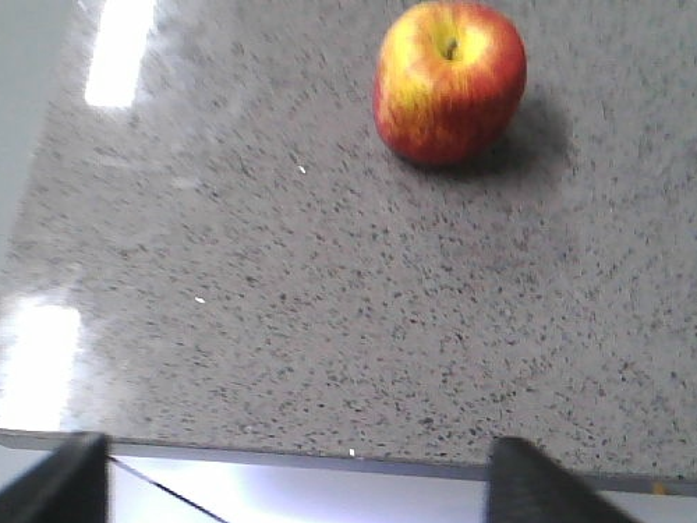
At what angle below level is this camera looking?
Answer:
63 degrees
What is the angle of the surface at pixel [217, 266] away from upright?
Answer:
90 degrees
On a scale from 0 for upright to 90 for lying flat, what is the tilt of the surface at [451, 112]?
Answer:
14 degrees
